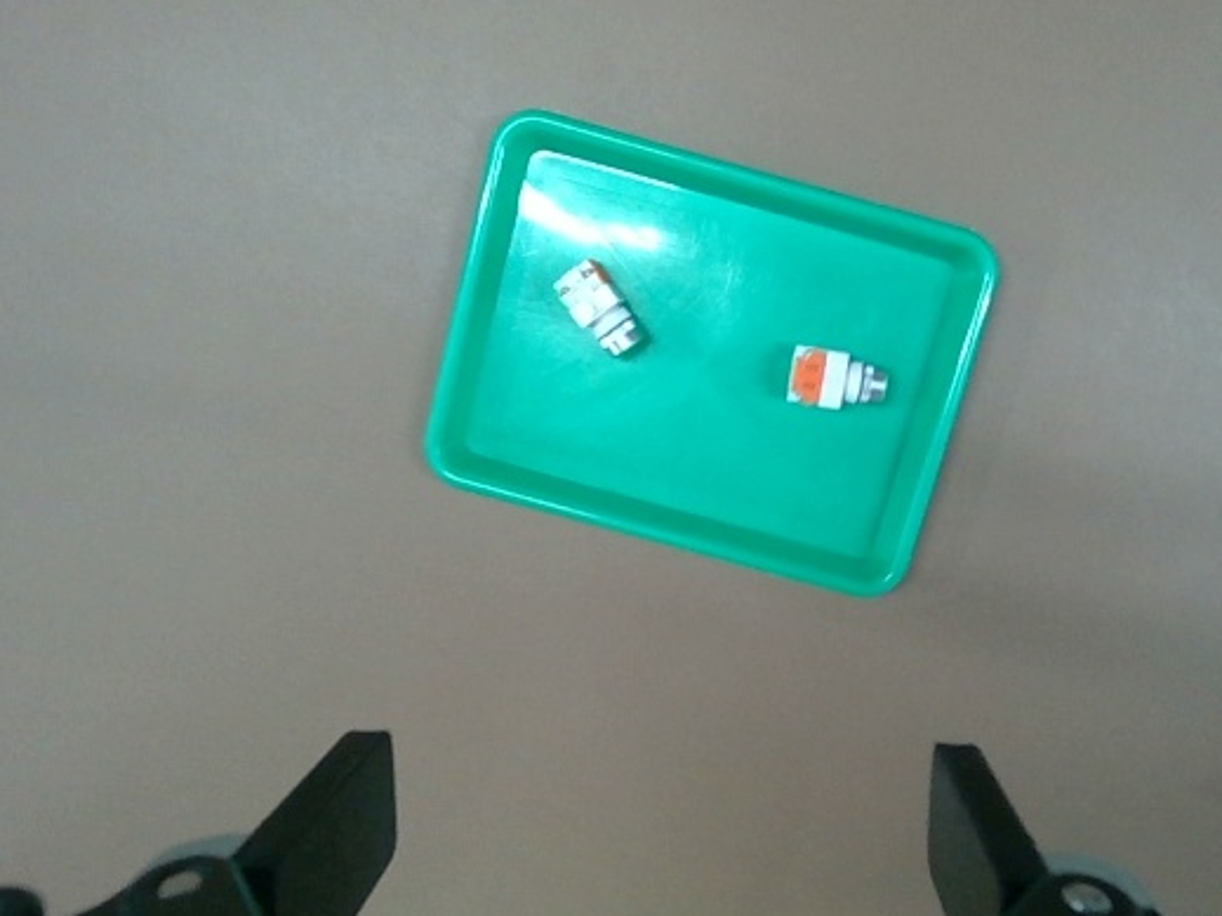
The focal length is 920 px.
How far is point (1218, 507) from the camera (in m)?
0.634
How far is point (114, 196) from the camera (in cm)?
61.3
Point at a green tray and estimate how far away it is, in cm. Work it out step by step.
Pixel: (674, 441)
Endpoints: (459, 288), (952, 422)
Span in pixels = √((952 - 459)² + (422 - 288)²) = 511 px
True span ≈ 33.7 cm
Depth = focal length · true span / span in pixels = 920 · 33.7 / 511 = 60.7 cm
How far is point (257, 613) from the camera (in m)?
0.659
